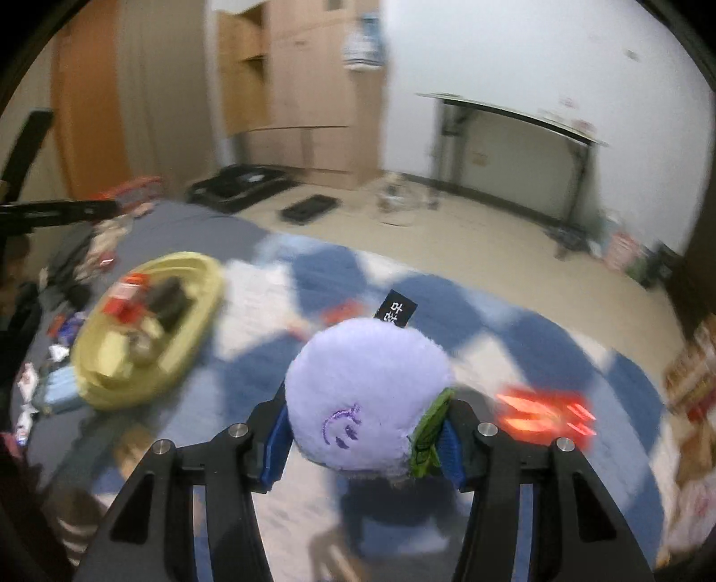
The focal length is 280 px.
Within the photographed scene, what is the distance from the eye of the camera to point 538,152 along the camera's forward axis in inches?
50.35

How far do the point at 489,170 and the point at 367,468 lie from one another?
6.434 ft

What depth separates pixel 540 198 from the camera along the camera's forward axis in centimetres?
145.8

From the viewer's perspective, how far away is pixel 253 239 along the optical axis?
509 millimetres

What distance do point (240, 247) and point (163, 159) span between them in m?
1.691

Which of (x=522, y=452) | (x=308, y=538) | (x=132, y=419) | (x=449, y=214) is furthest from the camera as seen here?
(x=449, y=214)

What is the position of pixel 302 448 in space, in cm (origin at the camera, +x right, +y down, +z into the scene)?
(-2.0, 5.1, 8.9)

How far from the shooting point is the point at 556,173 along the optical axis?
1.282m

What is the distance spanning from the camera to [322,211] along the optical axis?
4.968ft

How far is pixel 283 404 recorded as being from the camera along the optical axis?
3.69 inches

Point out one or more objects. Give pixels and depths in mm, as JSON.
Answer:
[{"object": "purple plush toy", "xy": [367, 394], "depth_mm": 85}, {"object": "checkered rug", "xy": [560, 354], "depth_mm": 247}]

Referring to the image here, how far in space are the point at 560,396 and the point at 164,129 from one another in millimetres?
2223

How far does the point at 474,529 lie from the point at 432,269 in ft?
3.883

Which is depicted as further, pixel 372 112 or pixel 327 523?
pixel 372 112

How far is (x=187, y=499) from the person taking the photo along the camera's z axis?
0.180 feet

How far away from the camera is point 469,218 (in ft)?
4.962

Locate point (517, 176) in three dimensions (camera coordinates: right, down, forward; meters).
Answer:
(1.040, -0.845, 1.466)

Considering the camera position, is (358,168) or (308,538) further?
(358,168)
